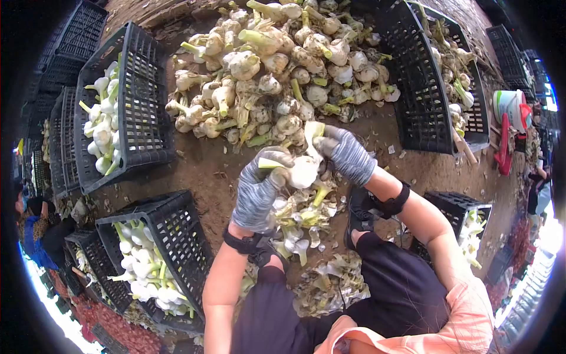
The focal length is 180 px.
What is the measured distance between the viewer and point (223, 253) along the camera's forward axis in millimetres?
287

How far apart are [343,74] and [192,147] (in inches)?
18.49

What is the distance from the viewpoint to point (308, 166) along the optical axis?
0.830 ft

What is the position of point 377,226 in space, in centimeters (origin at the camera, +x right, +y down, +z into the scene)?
(32.2, 16.8, 58.9)

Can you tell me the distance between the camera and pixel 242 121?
1.245 ft

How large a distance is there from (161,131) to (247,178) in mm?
397

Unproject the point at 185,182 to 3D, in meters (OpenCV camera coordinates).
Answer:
(-0.329, 0.007, 0.511)

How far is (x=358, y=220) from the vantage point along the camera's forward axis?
1.608 feet

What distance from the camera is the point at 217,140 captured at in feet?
1.59

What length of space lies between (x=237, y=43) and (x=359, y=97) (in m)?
0.37

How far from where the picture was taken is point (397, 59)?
1.275 feet

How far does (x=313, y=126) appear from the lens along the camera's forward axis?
11.44 inches

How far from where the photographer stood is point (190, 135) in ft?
1.57

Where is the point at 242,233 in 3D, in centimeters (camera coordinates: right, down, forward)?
(-7.8, 9.0, 29.1)

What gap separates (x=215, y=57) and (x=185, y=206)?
449 millimetres

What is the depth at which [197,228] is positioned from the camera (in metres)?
0.52
